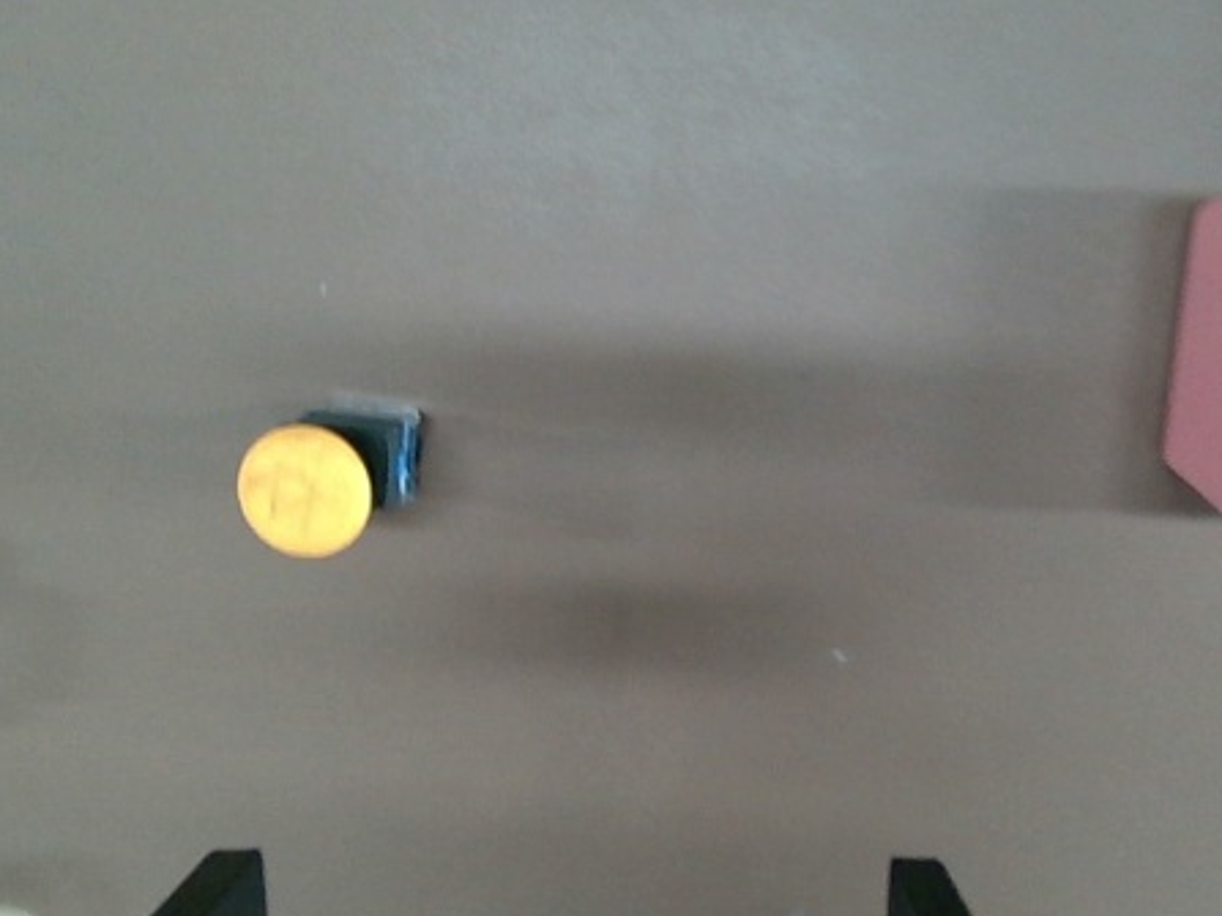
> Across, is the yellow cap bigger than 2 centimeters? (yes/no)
Yes
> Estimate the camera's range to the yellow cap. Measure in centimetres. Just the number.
30.2
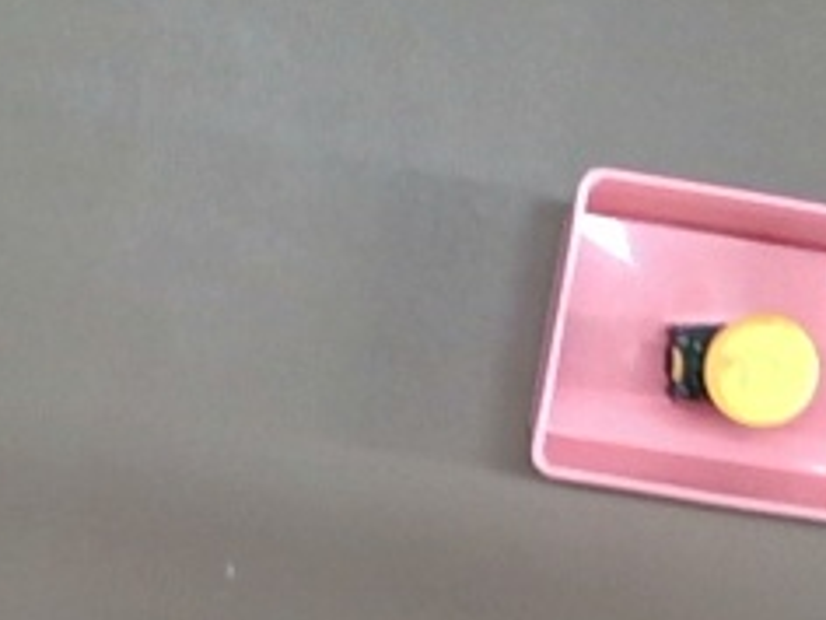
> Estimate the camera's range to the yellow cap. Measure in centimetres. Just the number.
44.4
